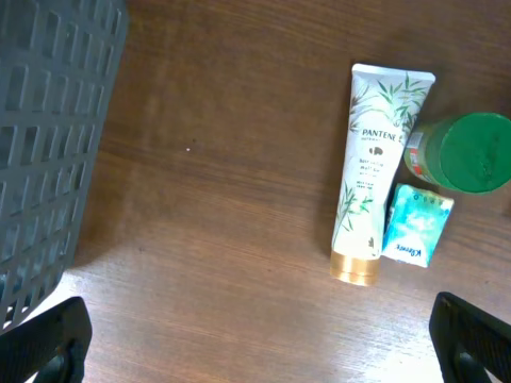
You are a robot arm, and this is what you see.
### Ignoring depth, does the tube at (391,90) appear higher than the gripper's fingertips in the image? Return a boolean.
True.

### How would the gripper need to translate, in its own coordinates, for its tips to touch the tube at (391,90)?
121 mm right, 15 mm up and 264 mm forward in the hand's frame.

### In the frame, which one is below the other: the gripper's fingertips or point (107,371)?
Point (107,371) appears below the gripper's fingertips in the frame.

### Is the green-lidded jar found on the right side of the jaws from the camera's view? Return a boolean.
true

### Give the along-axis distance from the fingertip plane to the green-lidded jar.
Close to 191 mm.

